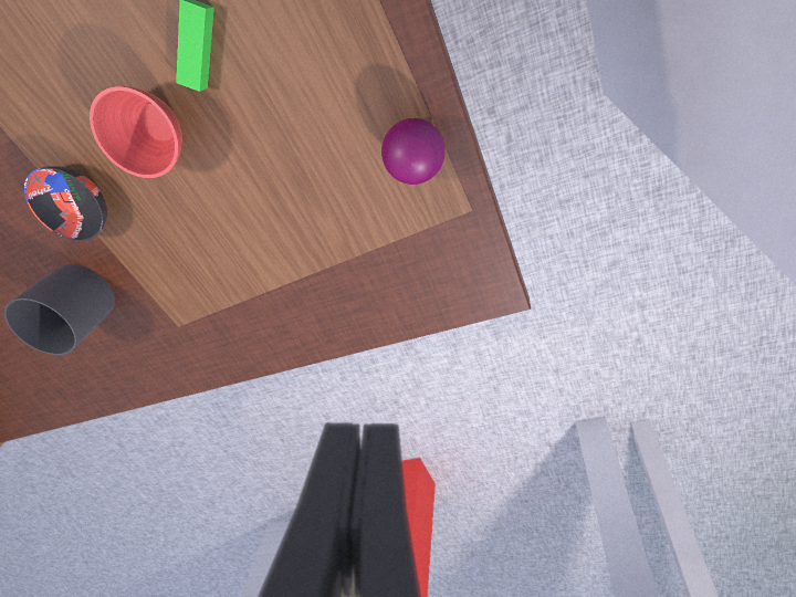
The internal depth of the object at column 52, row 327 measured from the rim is 2.9 inches.
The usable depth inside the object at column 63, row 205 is 1.0 inches.
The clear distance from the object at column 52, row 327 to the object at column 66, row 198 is 2.2 inches.
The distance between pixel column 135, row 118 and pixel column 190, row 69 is 3.4 inches.
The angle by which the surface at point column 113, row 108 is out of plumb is 26°.
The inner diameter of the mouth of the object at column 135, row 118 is 3.0 inches.
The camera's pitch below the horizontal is 55°.
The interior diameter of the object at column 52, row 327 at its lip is 3.0 inches.
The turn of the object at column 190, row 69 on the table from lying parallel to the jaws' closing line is 72°.
